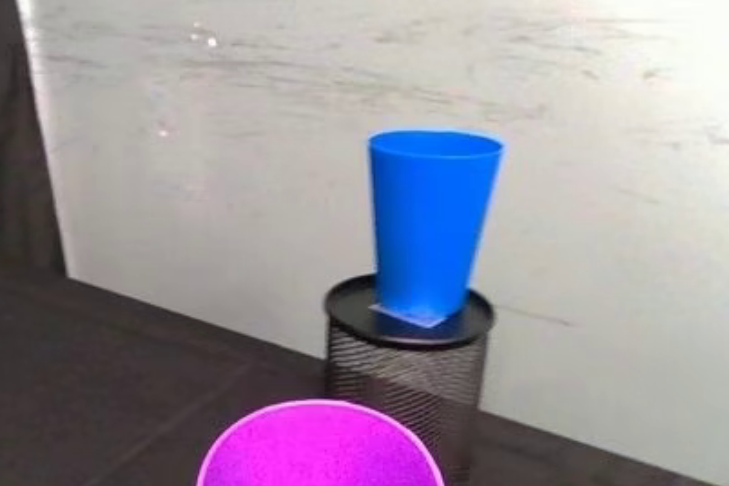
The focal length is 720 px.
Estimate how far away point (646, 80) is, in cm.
56.0
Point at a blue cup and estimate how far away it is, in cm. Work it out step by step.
Position in the image: (434, 176)
Edge pixels: (374, 227), (481, 227)
Span in the image = 481 - 374 = 107 px
Actual span ≈ 5.0 cm
Depth = focal length · actual span / span in the image = 720 · 5.0 / 107 = 33.6 cm
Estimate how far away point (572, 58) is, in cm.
58.7
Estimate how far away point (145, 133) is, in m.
0.917
